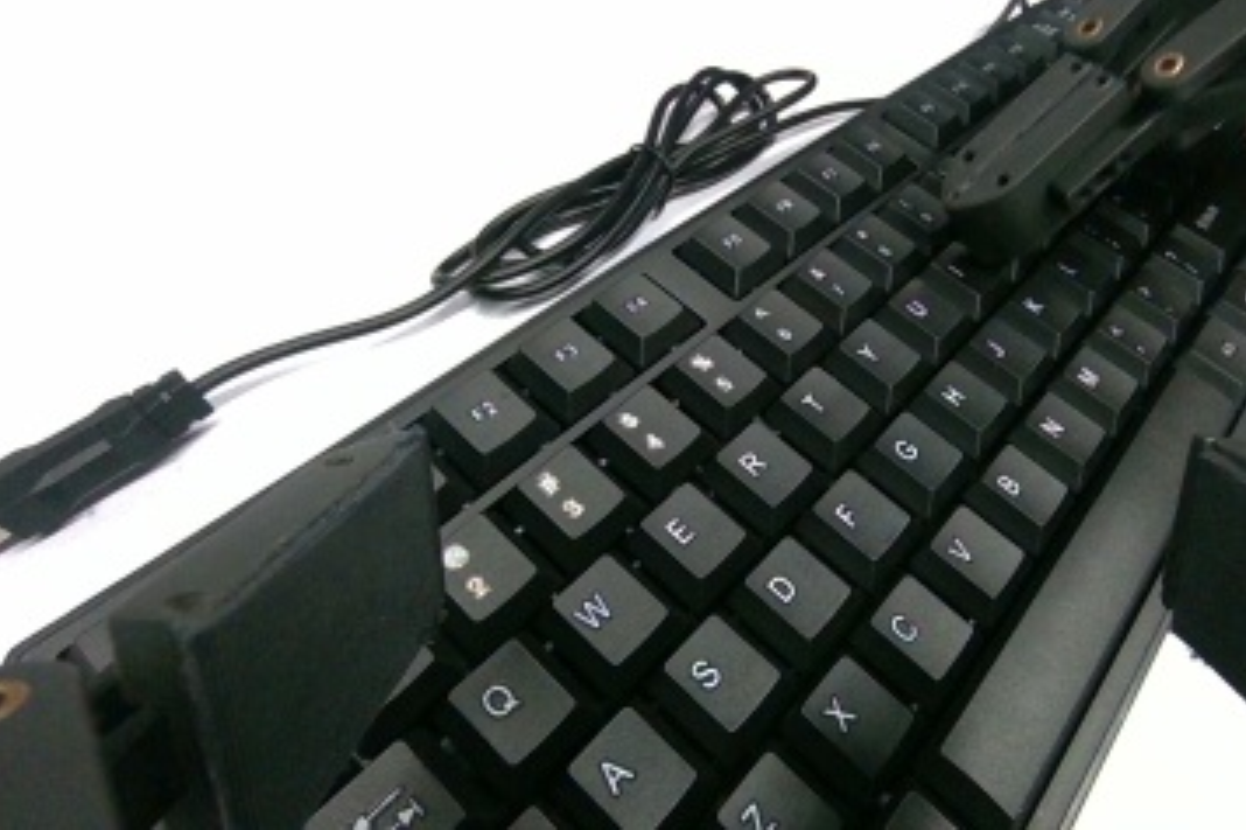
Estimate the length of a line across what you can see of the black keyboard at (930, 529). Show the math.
Physical size: about 13.1 cm
Edges: (519, 330), (1152, 637)
Size in pixels = sqrt((1152 - 519)^2 + (637 - 330)^2) = 704 px
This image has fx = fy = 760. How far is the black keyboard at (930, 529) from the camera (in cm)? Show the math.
Depth = focal length * physical size / size in pixels = 760 * 13.1 / 704 = 14.1 cm
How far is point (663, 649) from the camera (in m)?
0.12
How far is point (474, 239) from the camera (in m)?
0.19
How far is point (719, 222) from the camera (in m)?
0.17
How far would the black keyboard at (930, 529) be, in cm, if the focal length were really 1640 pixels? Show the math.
Depth = focal length * physical size / size in pixels = 1640 * 13.1 / 704 = 30.5 cm
